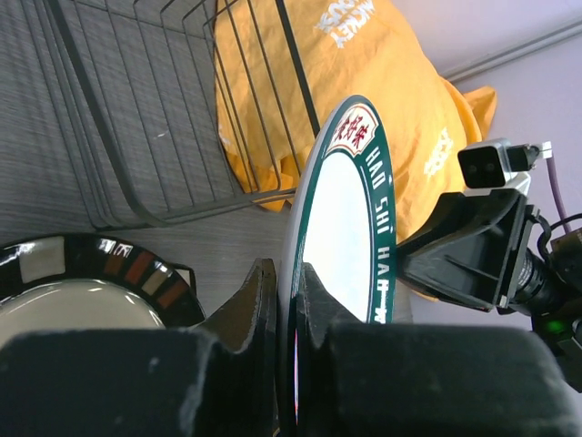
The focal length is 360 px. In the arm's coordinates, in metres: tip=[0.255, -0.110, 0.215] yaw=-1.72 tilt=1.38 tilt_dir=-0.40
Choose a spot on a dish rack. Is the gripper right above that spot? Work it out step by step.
Dish rack: pixel (130, 68)
Where the gripper would land: (84, 303)
Gap right in the image ≈ 0.006 m
Gap up in the image ≈ 0.229 m
Image right, in the arm's axes = (cos(yaw), sin(yaw)) = (cos(-1.72), sin(-1.72)) = (-0.149, -0.989)
Image up, in the arm's axes = (-sin(yaw), cos(yaw)) = (0.989, -0.149)
Move = gap right × image right + gap up × image up = 0.006 × (-0.149, -0.989) + 0.229 × (0.989, -0.149) = (0.226, -0.040) m
Target = tip + move = (0.255, -0.110) + (0.226, -0.040) = (0.481, -0.150) m
Length of the move = √(0.226² + (-0.040)²) = 0.230 m
Lined up (within 0.02 m)? 0.230 ≥ 0.02, so no
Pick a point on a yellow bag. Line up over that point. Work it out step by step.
Yellow bag: pixel (358, 45)
Where the gripper would land: (84, 303)
Gap right in the image ≈ 0.234 m
Gap up in the image ≈ 0.362 m
Image right, in the arm's axes = (cos(yaw), sin(yaw)) = (cos(-1.72), sin(-1.72)) = (-0.149, -0.989)
Image up, in the arm's axes = (-sin(yaw), cos(yaw)) = (0.989, -0.149)
Move = gap right × image right + gap up × image up = 0.234 × (-0.149, -0.989) + 0.362 × (0.989, -0.149) = (0.323, -0.285) m
Target = tip + move = (0.255, -0.110) + (0.323, -0.285) = (0.578, -0.395) m
Length of the move = √(0.323² + (-0.285)²) = 0.431 m
Already lined up (within 0.02 m)? 0.431 ≥ 0.02, so no
